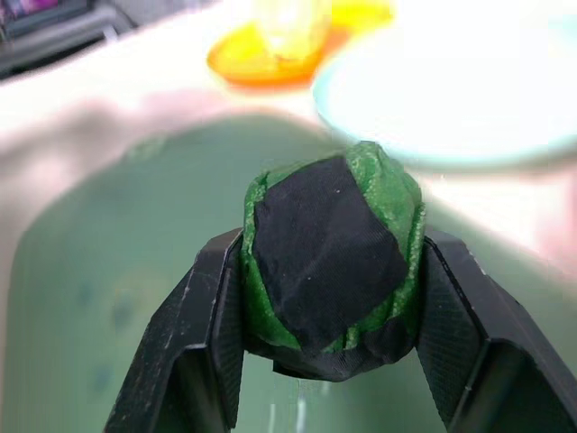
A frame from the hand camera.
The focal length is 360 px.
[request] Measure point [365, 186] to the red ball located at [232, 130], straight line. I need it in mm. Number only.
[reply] No red ball visible
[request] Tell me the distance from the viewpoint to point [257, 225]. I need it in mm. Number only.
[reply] 77
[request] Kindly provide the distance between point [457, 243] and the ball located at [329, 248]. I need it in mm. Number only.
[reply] 30
